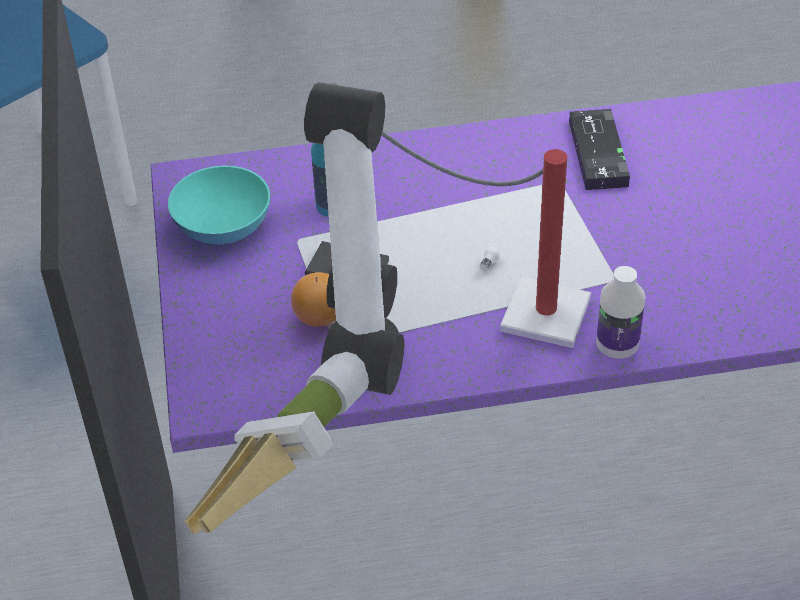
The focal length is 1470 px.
In this picture, how far from the camera is the bulb located at column 489, row 258? Roughly is fine.
Its depth is about 2.1 metres.
Can you tell me whether the bottle located at column 620, row 314 or the bowl located at column 219, row 204 is closer to the camera?
The nearer one is the bottle.
Estimate the distance between the camera and the spot at column 645, row 560. Roughly is fine.
The depth is 2.7 metres.
How much more depth does the spot at column 693, row 397 have than the spot at column 376, row 274? Roughly is fine.
1.4 metres.
How far is the spot at column 376, row 274 located from the bulb located at column 489, row 258? Roughly is fine.
That's roughly 0.5 metres.
Does the camera see the spot at column 371, row 366 at a greater distance than the box located at column 599, row 149?
no
Of the spot at column 633, row 273 and the spot at column 208, row 209, which has the smaller depth?
The spot at column 633, row 273 is in front.
what depth is the spot at column 68, row 122 at
Roughly is fine.
It's 1.9 metres away.
